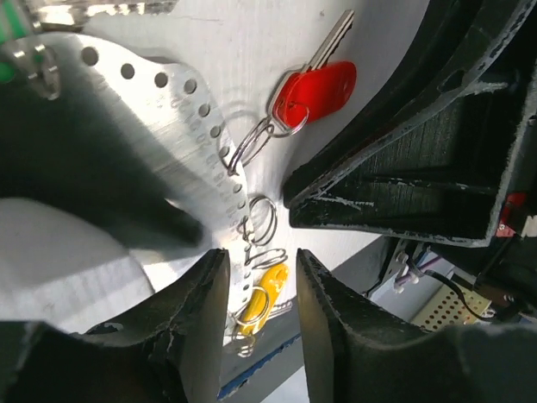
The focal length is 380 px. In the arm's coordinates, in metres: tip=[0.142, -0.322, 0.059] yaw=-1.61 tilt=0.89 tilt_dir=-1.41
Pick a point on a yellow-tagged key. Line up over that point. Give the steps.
Yellow-tagged key: at (274, 280)
Going straight down, the gripper lands at: (221, 231)
Error right in the image ≈ 0.032 m
Error up in the image ≈ -0.060 m
Image right, in the arm's axes = (cos(yaw), sin(yaw)) = (cos(-1.61), sin(-1.61)) = (-0.039, -0.999)
Image up, in the arm's axes = (-sin(yaw), cos(yaw)) = (0.999, -0.039)
Move = error right × image right + error up × image up = 0.032 × (-0.039, -0.999) + (-0.060) × (0.999, -0.039) = (-0.061, -0.030) m
Target = tip + move = (0.142, -0.322) + (-0.061, -0.030) = (0.081, -0.352) m
Length of the move = √((-0.061)² + (-0.030)²) = 0.068 m
Already lined up (within 0.02 m)? 0.068 ≥ 0.02, so no
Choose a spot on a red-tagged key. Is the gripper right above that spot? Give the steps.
Red-tagged key: at (317, 91)
Going straight down, the gripper lands at: (221, 231)
Error right in the image ≈ 0.053 m
Error up in the image ≈ 0.047 m
Image right, in the arm's axes = (cos(yaw), sin(yaw)) = (cos(-1.61), sin(-1.61)) = (-0.039, -0.999)
Image up, in the arm's axes = (-sin(yaw), cos(yaw)) = (0.999, -0.039)
Move = error right × image right + error up × image up = 0.053 × (-0.039, -0.999) + 0.047 × (0.999, -0.039) = (0.045, -0.055) m
Target = tip + move = (0.142, -0.322) + (0.045, -0.055) = (0.187, -0.377) m
Length of the move = √(0.045² + (-0.055)²) = 0.071 m
Lined up (within 0.02 m)? 0.071 ≥ 0.02, so no
